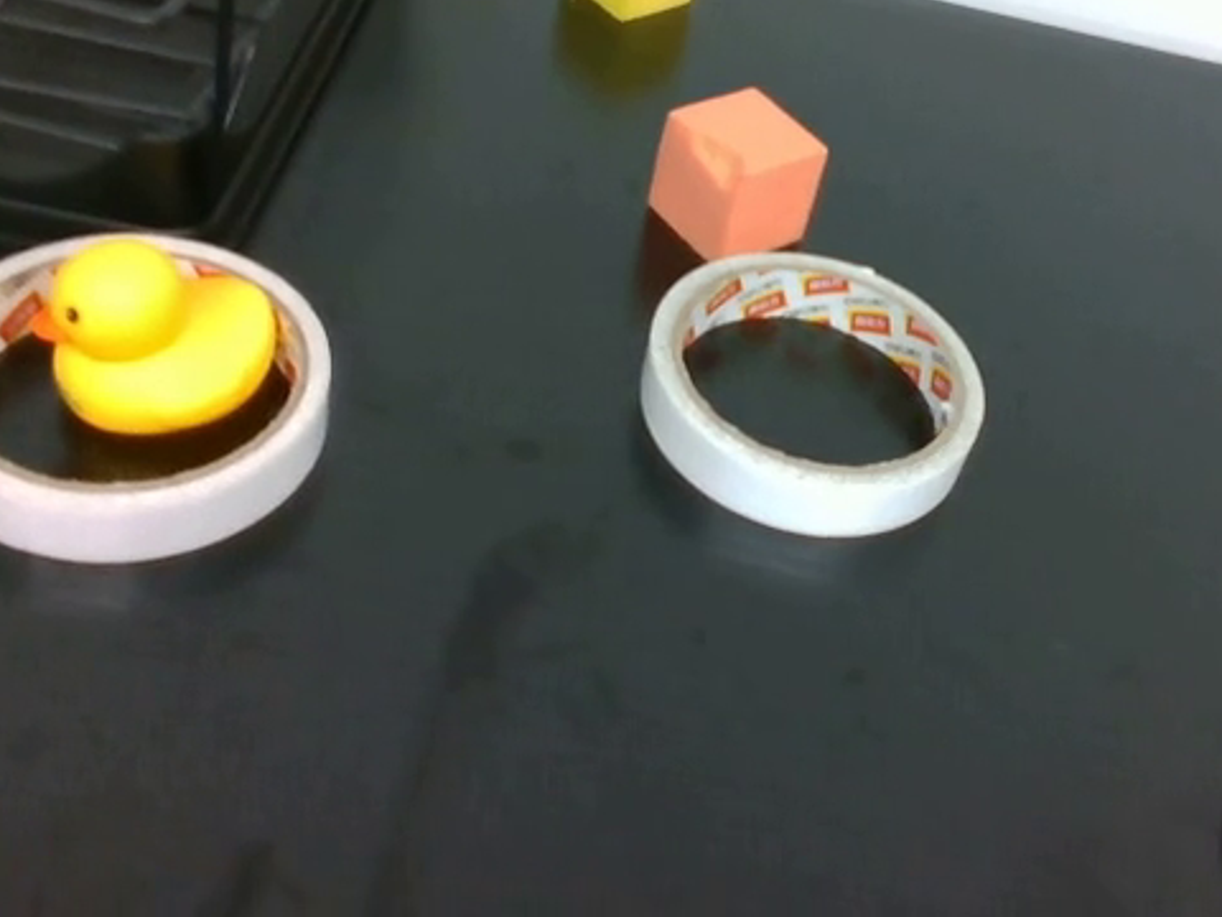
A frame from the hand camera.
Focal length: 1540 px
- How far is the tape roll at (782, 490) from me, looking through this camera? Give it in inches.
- Around 15.6 inches.
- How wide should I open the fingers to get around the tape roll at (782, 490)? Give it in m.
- Around 0.093 meters.
